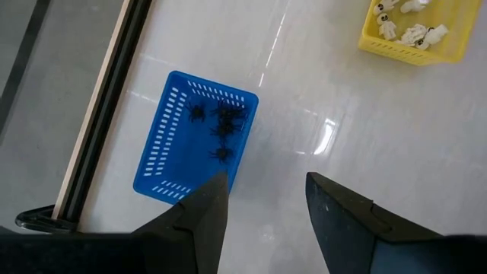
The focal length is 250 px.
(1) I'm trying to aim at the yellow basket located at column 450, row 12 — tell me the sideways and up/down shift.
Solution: 24.8 cm right / 10.1 cm up.
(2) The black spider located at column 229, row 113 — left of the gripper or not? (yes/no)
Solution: Yes.
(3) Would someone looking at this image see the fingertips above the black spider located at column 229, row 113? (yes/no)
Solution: No.
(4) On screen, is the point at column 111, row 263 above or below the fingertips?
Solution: Below.
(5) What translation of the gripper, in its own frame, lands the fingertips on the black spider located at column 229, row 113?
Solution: 3.3 cm left / 2.7 cm down / 23.3 cm forward.
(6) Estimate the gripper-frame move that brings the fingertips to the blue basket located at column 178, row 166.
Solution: 10.5 cm left / 9.7 cm down / 21.4 cm forward.
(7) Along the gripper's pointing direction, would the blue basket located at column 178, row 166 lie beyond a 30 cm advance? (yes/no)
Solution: No.
